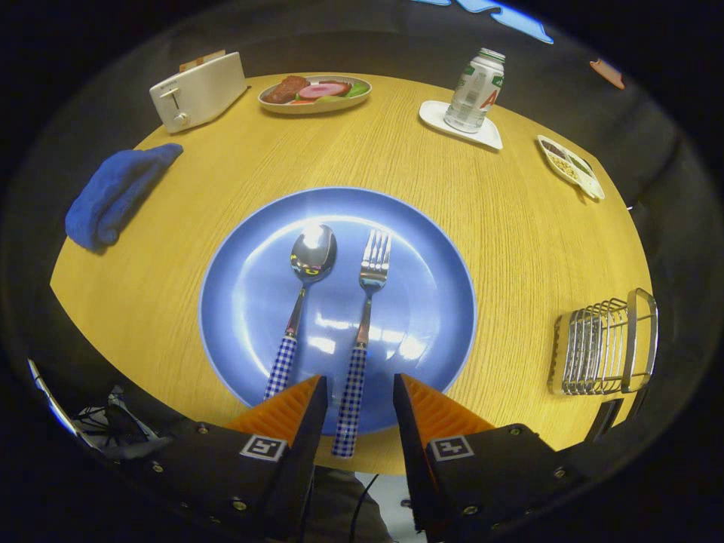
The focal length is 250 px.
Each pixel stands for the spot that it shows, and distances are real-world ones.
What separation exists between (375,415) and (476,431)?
97mm

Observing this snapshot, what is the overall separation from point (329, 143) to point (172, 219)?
21.9cm

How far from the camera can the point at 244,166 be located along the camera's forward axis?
0.25m

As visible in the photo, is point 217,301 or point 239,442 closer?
point 239,442

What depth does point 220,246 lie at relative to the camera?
17.8 cm

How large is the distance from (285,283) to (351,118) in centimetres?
30.9

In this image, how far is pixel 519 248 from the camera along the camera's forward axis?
23.0 centimetres

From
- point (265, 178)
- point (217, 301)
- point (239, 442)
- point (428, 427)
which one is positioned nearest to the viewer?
point (239, 442)

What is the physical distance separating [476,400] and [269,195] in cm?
30.8

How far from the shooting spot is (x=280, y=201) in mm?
199

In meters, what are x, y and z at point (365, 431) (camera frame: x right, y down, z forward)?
(0.002, 0.126, 0.136)

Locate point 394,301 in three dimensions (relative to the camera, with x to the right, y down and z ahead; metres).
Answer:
(0.026, 0.028, 0.198)

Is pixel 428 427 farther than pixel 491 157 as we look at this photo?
No

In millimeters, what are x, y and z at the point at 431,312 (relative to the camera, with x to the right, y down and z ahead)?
(57, 38, 192)

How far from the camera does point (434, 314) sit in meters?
0.19

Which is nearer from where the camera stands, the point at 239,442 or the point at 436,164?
the point at 239,442

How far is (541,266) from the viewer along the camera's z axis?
22.0 centimetres

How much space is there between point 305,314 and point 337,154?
0.22m

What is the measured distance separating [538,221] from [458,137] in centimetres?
19.6

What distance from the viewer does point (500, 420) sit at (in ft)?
0.57

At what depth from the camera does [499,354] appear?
0.19 m

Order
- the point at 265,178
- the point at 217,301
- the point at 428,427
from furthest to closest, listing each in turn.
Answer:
the point at 265,178, the point at 217,301, the point at 428,427

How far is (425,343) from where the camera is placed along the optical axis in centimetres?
18.3
